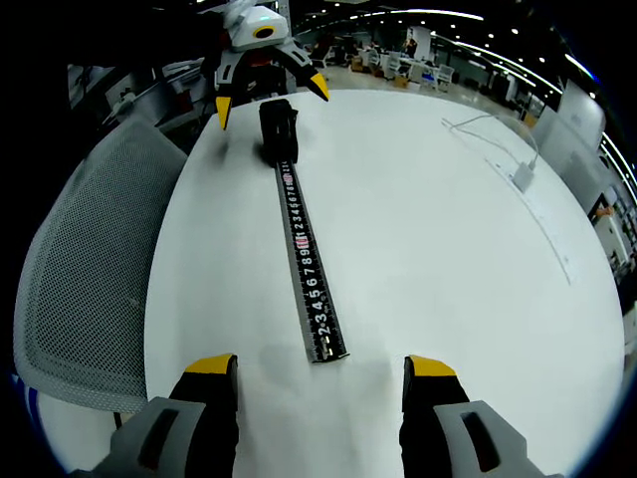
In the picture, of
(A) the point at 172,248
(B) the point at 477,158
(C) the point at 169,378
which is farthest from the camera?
(B) the point at 477,158

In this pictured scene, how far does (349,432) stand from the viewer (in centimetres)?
10.8

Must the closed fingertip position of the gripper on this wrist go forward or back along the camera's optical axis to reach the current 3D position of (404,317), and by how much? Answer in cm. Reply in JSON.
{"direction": "forward", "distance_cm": 2.6}

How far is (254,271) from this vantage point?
18.0cm

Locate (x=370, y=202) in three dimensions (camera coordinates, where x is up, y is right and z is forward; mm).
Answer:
(54, 53, 212)

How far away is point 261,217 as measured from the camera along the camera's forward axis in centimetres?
21.2

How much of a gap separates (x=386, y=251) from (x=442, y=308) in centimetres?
7.1

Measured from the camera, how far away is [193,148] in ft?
1.07

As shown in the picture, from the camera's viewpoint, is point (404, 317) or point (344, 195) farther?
point (344, 195)

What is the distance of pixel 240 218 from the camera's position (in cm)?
21.3

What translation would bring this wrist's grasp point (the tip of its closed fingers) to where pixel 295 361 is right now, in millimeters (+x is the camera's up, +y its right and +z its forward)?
(-17, -22, 13)

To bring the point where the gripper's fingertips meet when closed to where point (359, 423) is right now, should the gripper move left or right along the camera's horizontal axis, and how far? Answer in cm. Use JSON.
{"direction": "right", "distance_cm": 2.4}

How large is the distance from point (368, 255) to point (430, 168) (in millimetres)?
172

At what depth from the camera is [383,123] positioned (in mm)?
311

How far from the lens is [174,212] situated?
232mm

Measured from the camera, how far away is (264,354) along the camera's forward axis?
0.14 m

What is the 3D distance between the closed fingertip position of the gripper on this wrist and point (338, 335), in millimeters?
20

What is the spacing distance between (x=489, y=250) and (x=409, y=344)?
0.464ft

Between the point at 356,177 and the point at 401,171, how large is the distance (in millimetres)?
62

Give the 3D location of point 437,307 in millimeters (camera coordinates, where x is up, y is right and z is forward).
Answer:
(-44, 98, 153)

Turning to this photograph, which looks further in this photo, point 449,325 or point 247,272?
point 247,272

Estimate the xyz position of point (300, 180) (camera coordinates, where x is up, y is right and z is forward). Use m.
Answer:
(0.086, -0.024, 0.236)

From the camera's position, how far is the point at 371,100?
387 millimetres

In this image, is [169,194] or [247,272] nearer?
[247,272]

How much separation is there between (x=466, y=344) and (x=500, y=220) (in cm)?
17.4

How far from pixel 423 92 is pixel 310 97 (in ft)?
12.06

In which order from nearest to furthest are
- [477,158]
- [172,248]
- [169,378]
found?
[169,378]
[172,248]
[477,158]
